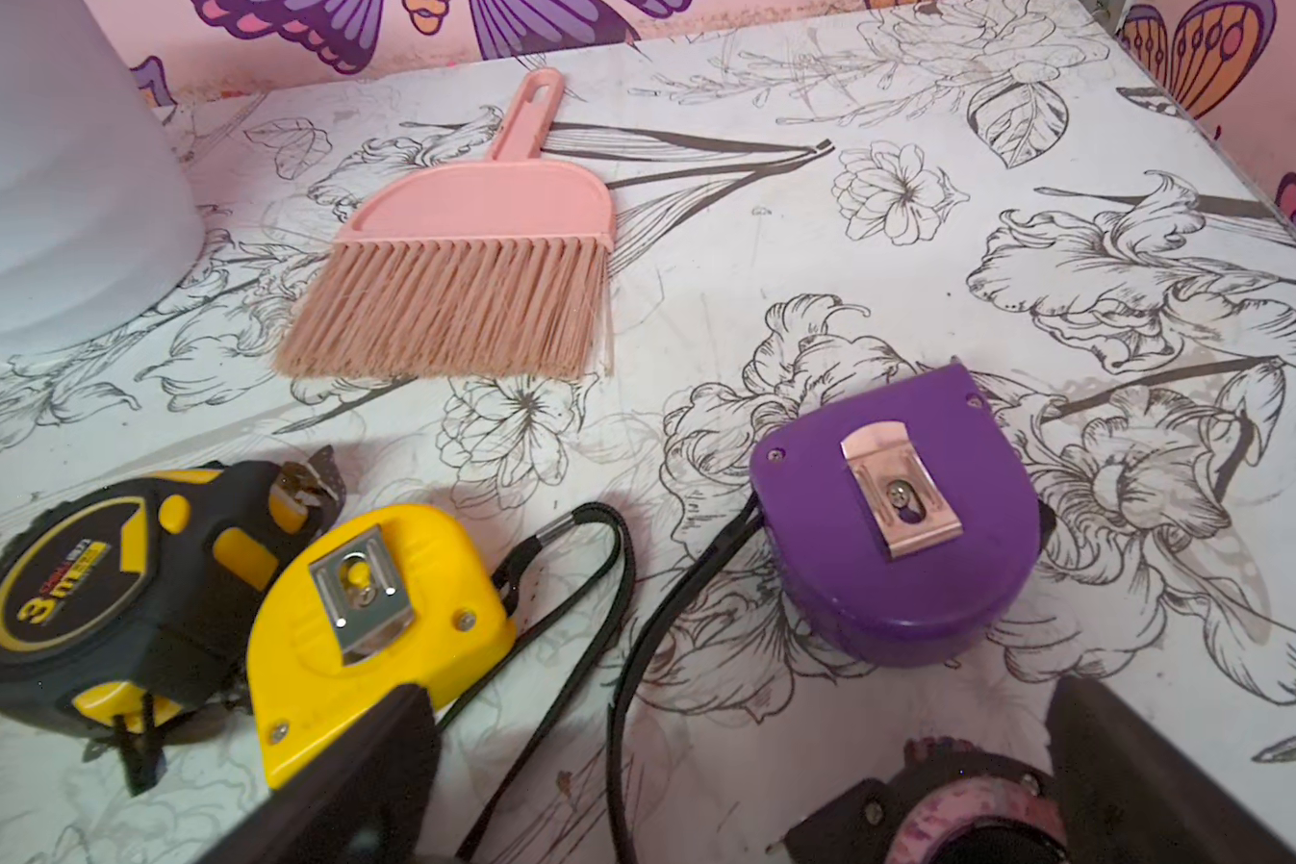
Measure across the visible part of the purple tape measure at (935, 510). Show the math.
Physical span ≈ 6.7 cm
Edge pixels: (781, 578), (1025, 471)
Apparent span = √((1025 − 781)² + (578 − 471)²) = 266 px
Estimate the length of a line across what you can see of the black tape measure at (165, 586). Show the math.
Physical span ≈ 6.2 cm
Edge pixels: (50, 511), (247, 639)
Apparent span = √((247 − 50)² + (639 − 511)²) = 235 px
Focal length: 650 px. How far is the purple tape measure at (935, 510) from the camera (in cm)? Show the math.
Depth = focal length × physical span ÷ apparent span = 650 × 6.7 ÷ 266 = 16.4 cm
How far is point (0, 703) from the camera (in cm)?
14.8
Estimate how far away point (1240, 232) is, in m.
0.246
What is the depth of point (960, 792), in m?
0.123
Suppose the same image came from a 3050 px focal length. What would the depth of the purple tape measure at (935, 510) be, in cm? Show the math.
Depth = focal length × physical span ÷ apparent span = 3050 × 6.7 ÷ 266 = 76.8 cm
